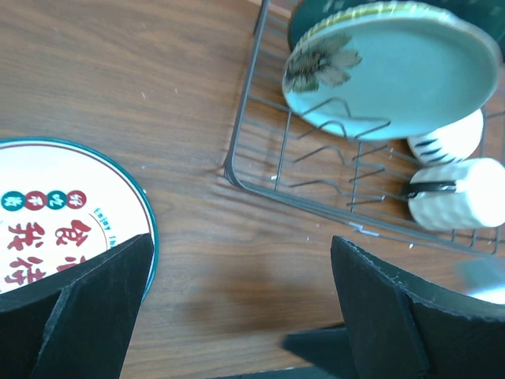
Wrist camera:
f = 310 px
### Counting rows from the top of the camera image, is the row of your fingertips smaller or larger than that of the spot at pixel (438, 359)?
smaller

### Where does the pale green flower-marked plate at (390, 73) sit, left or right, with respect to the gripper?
right

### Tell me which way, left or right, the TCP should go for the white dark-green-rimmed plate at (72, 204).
left

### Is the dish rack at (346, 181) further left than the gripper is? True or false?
false

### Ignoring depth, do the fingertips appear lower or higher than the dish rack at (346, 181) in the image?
lower

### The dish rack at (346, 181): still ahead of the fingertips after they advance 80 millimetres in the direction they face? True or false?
true

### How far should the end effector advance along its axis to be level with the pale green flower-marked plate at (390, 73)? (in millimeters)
198 millimetres

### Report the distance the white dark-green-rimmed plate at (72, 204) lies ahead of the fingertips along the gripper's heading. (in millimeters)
103 millimetres

